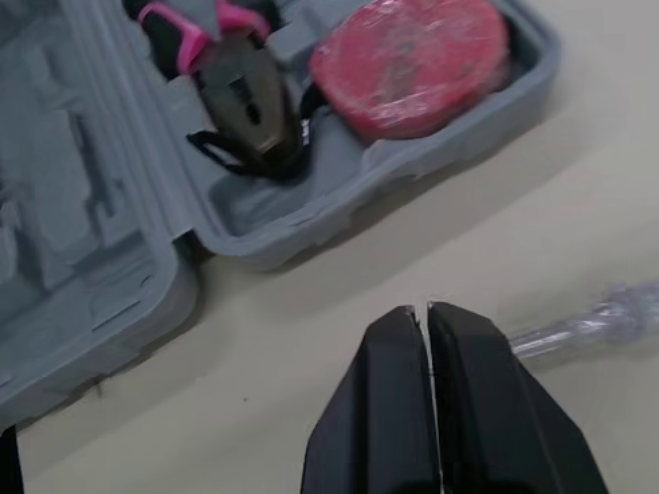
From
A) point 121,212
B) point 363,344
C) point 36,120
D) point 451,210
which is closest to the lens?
point 363,344

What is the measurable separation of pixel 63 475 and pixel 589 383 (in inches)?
5.92

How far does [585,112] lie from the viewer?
160mm

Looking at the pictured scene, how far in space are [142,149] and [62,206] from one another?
0.03 m

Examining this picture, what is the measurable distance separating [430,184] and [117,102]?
0.13 metres

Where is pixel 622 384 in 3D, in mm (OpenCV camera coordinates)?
(72, 34, 123)

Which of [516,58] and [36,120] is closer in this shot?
[516,58]

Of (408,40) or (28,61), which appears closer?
(408,40)

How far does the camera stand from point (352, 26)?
182 mm

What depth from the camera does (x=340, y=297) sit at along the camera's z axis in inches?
6.17

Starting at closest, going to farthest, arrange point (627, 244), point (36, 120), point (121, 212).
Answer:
point (627, 244) < point (121, 212) < point (36, 120)

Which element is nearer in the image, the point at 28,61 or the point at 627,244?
the point at 627,244

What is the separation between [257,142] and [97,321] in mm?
75

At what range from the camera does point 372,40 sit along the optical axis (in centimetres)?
17.8

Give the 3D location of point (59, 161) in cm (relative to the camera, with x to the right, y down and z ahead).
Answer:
(-10.0, -3.2, 20.5)

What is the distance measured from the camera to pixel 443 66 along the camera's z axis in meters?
0.17

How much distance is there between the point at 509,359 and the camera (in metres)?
0.07

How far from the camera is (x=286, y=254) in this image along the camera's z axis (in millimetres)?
162

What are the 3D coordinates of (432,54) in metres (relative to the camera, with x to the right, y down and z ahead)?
(0.033, -0.061, 0.168)

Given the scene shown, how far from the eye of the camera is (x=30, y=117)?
0.23 m

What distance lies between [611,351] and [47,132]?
213 millimetres

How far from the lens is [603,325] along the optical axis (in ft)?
0.42

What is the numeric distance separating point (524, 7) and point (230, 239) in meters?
0.12
